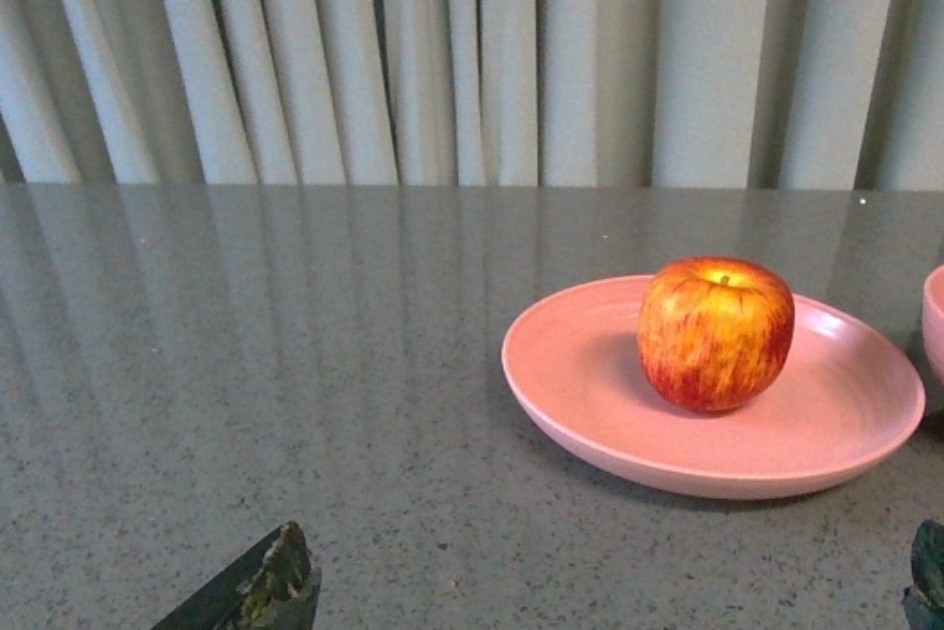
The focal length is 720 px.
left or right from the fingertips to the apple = right
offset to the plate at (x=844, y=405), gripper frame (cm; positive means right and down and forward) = 13.8, 11.0, 20.9
